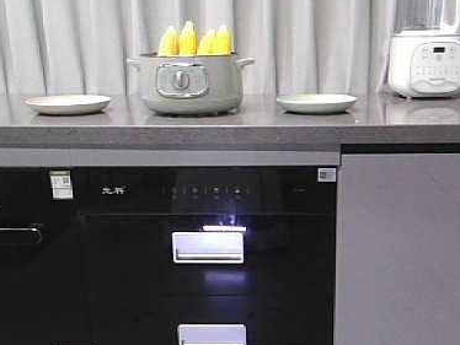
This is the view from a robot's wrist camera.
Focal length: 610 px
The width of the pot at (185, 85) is 13 cm.
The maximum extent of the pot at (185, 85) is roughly 24 cm.
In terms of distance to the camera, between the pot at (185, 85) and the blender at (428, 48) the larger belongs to the blender.
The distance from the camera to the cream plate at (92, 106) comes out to 146 cm.
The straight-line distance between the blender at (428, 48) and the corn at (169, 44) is 68 cm.
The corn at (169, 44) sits 150 cm from the camera.
